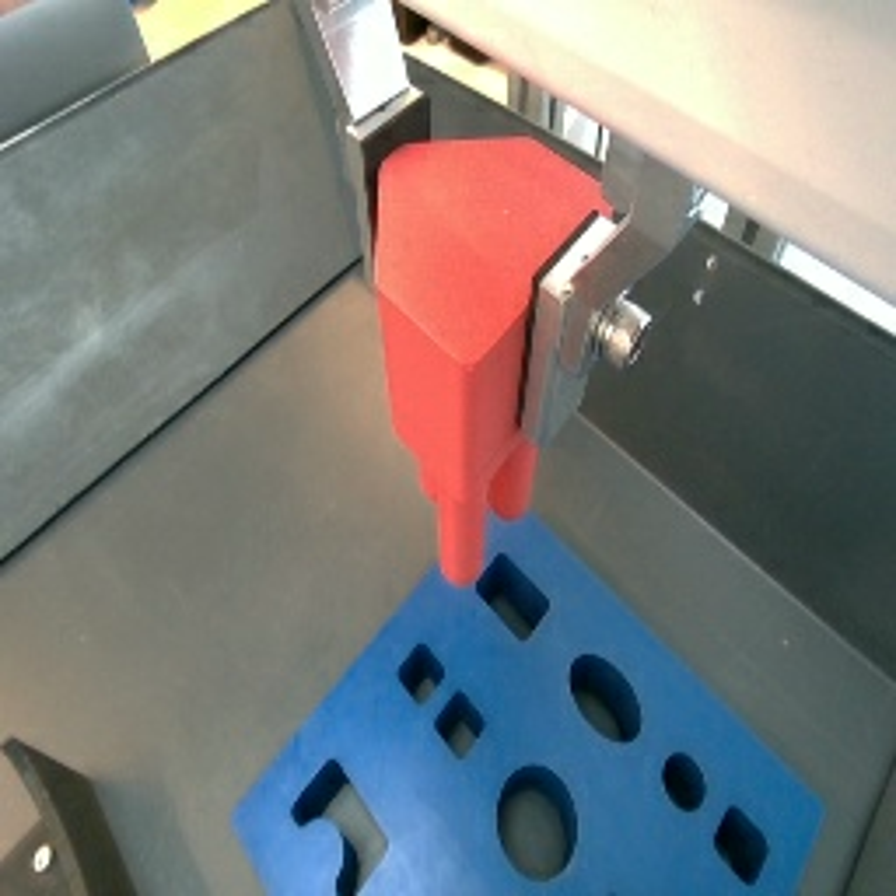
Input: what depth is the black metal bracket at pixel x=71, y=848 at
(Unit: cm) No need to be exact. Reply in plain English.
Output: Judging by eye, the black metal bracket at pixel x=71, y=848 is 29 cm from the camera.
